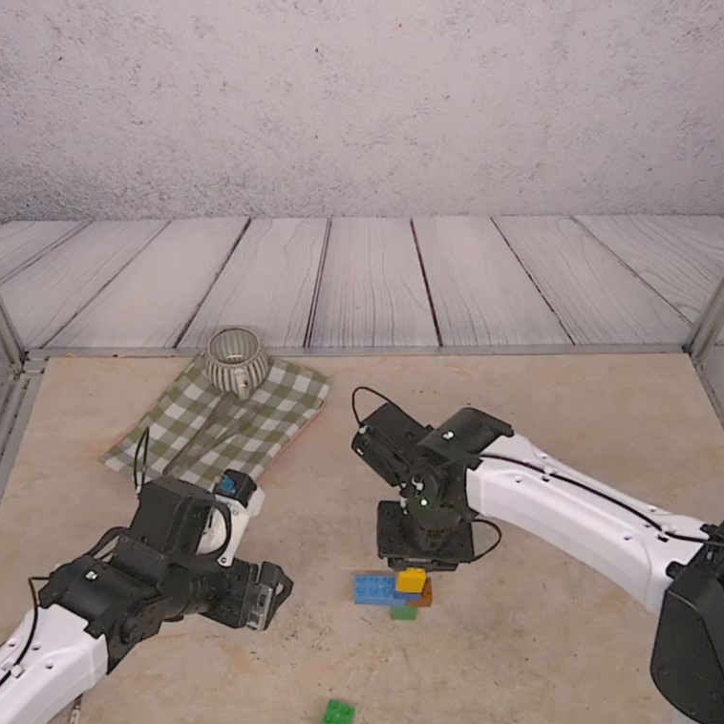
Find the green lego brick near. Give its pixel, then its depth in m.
(337, 720), 0.812 m
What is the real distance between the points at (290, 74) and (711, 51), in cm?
52.5
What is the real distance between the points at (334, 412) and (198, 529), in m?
0.54
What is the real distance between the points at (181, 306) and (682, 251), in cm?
80.7
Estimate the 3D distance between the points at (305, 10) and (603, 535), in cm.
69.6
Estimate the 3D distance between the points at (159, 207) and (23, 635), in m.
0.72
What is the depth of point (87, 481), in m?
1.07
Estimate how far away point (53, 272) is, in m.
1.16
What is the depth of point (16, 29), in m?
0.88
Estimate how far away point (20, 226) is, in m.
1.09
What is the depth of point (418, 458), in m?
0.63
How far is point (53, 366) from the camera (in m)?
1.23
